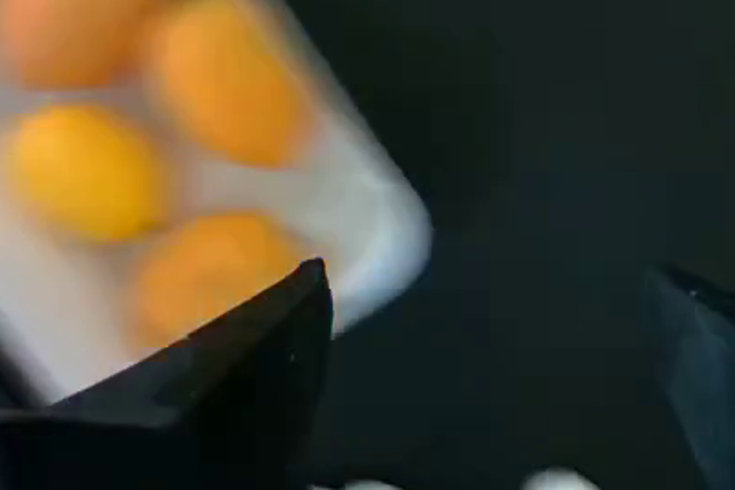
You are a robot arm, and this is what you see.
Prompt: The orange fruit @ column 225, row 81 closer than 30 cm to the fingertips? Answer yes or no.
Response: Yes.

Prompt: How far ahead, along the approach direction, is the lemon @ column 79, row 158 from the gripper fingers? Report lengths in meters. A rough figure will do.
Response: Around 0.13 m.

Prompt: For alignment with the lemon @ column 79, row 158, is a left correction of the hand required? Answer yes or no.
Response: Yes.

